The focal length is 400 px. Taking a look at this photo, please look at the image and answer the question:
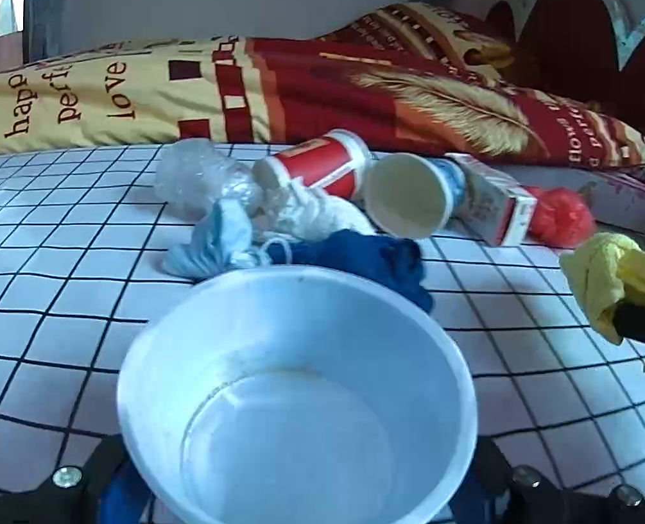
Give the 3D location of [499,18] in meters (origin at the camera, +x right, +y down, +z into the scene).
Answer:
(0.894, -1.221, 1.535)

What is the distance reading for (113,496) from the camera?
66 mm

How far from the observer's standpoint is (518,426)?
0.558 feet

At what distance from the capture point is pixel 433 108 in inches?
21.19

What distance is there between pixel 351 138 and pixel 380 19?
151.7cm

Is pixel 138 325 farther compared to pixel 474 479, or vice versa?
pixel 138 325

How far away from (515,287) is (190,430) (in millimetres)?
257

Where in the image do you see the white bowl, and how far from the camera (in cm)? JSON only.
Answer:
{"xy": [297, 422], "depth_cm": 11.9}

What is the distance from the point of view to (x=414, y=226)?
307 mm

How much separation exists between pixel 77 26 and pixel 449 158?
2.071 metres

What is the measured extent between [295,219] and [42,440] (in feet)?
0.673

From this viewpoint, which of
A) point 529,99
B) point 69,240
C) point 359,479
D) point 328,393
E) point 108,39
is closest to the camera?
point 359,479

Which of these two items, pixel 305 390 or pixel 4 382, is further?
pixel 4 382

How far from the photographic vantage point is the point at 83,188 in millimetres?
342

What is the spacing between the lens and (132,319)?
20.4 centimetres

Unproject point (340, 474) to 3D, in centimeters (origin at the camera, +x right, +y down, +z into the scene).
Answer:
(0.6, 6.4, 10.6)

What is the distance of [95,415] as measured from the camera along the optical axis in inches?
5.77

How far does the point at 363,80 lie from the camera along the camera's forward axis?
546mm
